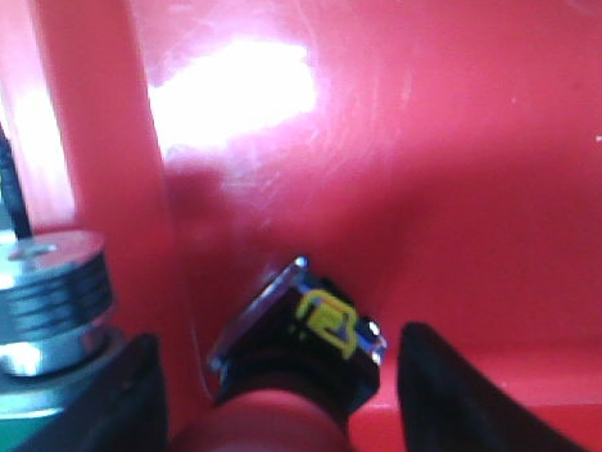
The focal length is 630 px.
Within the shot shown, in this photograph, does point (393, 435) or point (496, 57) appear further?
point (393, 435)

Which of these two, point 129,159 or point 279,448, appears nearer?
point 279,448

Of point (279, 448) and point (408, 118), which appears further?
point (408, 118)

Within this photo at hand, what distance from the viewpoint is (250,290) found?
0.177 m

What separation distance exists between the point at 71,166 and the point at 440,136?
9.0 centimetres

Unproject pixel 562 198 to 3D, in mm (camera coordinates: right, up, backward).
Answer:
(66, 7, -163)

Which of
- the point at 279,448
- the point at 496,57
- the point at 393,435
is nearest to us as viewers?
the point at 279,448

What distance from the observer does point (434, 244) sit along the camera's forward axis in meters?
0.169

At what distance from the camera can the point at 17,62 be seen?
0.135 metres

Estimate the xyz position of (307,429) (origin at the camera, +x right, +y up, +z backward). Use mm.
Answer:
(1, -32, -102)

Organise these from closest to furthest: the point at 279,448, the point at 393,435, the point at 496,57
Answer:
the point at 279,448 → the point at 496,57 → the point at 393,435

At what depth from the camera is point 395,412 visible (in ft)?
0.597

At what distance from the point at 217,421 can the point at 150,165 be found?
0.272 ft

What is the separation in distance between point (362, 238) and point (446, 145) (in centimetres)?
3.2

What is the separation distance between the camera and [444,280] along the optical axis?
17.1 cm

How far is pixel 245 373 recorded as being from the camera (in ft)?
0.433

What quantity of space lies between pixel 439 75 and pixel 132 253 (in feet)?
0.288

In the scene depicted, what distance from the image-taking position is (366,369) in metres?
0.142

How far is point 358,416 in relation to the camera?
0.602 feet

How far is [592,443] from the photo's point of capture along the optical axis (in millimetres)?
167

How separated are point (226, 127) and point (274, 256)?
0.122 ft

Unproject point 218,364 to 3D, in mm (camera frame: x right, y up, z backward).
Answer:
(-20, -34, -156)

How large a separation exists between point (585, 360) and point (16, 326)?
0.466 feet
